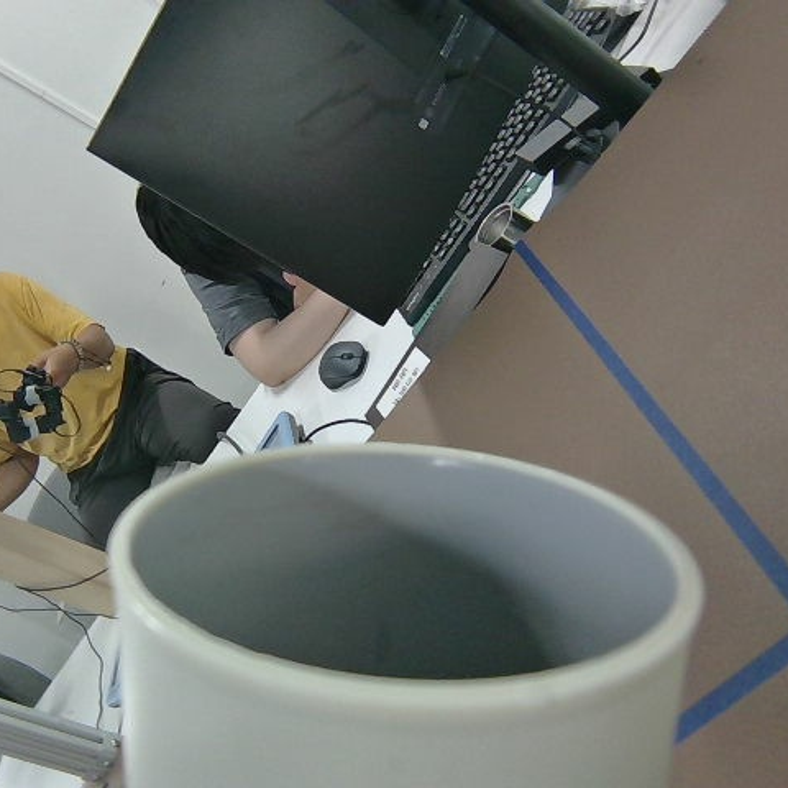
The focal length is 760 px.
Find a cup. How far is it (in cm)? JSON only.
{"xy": [373, 614], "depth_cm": 15.4}
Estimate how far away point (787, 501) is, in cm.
34.2
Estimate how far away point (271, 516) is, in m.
0.146
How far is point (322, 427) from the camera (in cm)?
111.6
